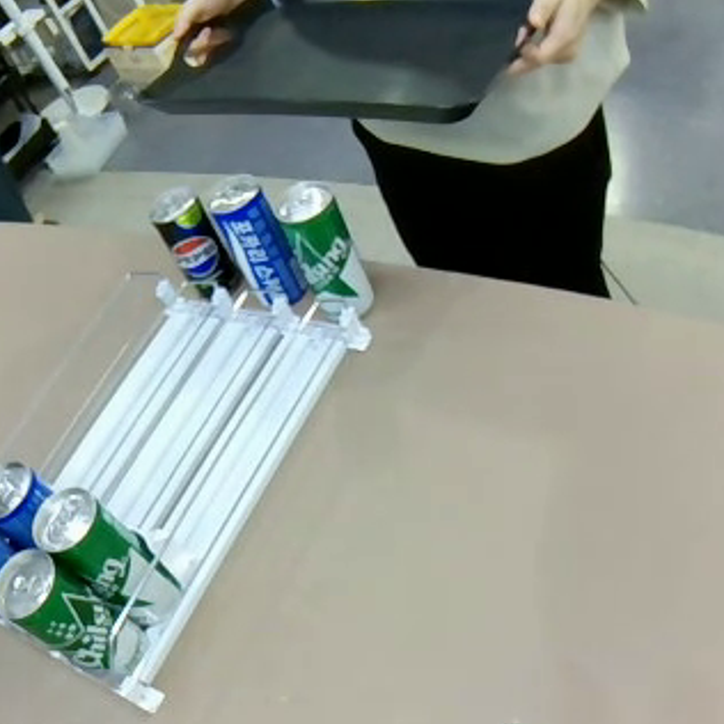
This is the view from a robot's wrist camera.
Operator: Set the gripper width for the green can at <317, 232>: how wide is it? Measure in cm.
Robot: Probably around 5.2 centimeters.
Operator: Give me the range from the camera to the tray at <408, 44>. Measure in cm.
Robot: Approximately 67.0 centimeters.
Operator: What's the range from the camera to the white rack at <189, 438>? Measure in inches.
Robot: Estimated at 29.7 inches.
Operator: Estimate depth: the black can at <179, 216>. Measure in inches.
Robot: That's 30.0 inches.
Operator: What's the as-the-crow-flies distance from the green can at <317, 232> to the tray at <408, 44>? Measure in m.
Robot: I'd say 0.201 meters.
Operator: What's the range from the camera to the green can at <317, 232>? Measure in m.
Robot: Its depth is about 0.677 meters.
